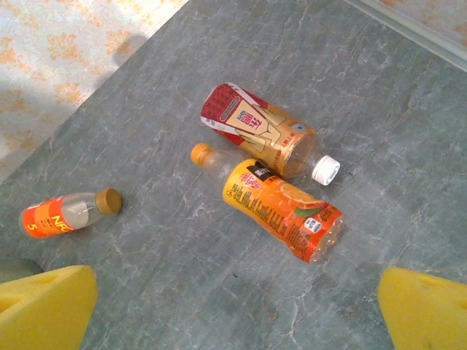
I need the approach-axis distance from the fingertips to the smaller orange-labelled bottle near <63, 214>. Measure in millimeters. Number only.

287

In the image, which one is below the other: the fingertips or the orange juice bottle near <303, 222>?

the fingertips

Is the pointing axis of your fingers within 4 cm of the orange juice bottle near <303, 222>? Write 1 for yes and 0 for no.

0

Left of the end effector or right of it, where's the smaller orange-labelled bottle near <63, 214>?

left

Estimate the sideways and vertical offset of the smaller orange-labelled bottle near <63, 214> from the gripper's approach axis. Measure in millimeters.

261 left, then 171 down

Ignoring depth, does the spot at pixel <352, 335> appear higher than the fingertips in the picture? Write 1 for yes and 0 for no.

0

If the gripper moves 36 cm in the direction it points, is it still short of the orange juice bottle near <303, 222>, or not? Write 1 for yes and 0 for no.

0

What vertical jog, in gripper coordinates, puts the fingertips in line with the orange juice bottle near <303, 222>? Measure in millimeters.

90 down

